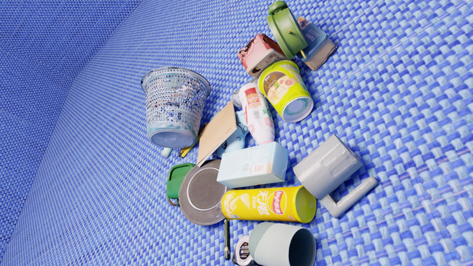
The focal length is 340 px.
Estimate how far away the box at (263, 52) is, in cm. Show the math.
Endpoints: (242, 64), (278, 44)
Physical size: about 10.4 cm
Size in pixels = sqrt((278 - 242)^2 + (64 - 44)^2) = 41 px
Depth = focal length * physical size / size in pixels = 340 * 10.4 / 41 = 86.2 cm
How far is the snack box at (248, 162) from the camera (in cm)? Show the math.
Endpoints: (218, 170), (288, 160)
Physical size: about 15.9 cm
Size in pixels = sqrt((288 - 218)^2 + (170 - 160)^2) = 71 px
Depth = focal length * physical size / size in pixels = 340 * 15.9 / 71 = 76.1 cm
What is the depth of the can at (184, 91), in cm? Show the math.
Endpoints: (168, 102), (197, 94)
Physical size: about 11.4 cm
Size in pixels = sqrt((197 - 168)^2 + (102 - 94)^2) = 30 px
Depth = focal length * physical size / size in pixels = 340 * 11.4 / 30 = 129.2 cm
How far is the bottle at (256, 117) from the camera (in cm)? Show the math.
Endpoints: (248, 83), (267, 143)
Physical size: about 16.1 cm
Size in pixels = sqrt((267 - 248)^2 + (143 - 83)^2) = 63 px
Depth = focal length * physical size / size in pixels = 340 * 16.1 / 63 = 86.9 cm
